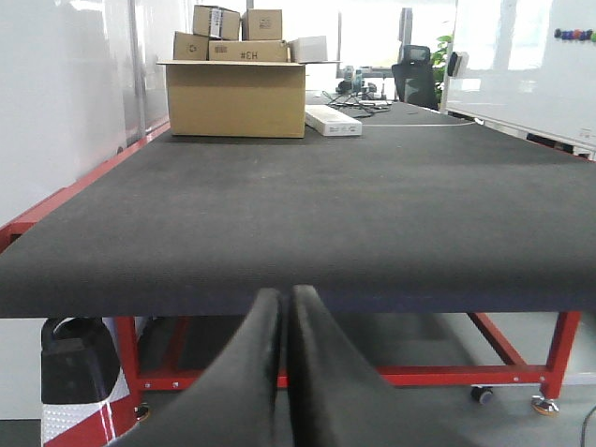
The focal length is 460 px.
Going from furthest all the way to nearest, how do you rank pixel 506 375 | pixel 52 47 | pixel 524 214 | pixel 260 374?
pixel 506 375
pixel 52 47
pixel 524 214
pixel 260 374

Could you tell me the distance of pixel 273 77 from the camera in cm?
132.3

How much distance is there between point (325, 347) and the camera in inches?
3.32

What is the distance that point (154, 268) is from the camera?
614mm

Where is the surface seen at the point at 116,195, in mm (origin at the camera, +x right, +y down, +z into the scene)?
(-343, -53, 874)

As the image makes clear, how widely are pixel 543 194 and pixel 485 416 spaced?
111.4 cm

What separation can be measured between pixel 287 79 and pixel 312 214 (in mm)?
672

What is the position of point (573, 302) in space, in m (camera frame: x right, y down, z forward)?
(0.376, 0.107, 0.651)

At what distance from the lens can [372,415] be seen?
0.066m

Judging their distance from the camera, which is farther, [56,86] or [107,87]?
[107,87]

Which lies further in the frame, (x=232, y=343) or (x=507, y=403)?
(x=507, y=403)

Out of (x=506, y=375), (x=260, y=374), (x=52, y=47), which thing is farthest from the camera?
(x=506, y=375)

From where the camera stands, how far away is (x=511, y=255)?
67.3cm

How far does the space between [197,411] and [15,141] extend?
1197 mm

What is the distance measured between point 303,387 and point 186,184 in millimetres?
850

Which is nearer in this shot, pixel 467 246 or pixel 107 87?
pixel 467 246

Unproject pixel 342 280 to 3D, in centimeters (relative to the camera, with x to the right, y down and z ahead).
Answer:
(5.9, 7.6, 62.2)

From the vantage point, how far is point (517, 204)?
0.852m

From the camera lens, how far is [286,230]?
72.4cm

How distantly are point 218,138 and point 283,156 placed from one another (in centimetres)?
32.2

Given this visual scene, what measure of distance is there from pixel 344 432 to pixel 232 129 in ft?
4.554

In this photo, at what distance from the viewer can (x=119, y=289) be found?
25.47 inches

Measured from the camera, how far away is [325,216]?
2.547ft
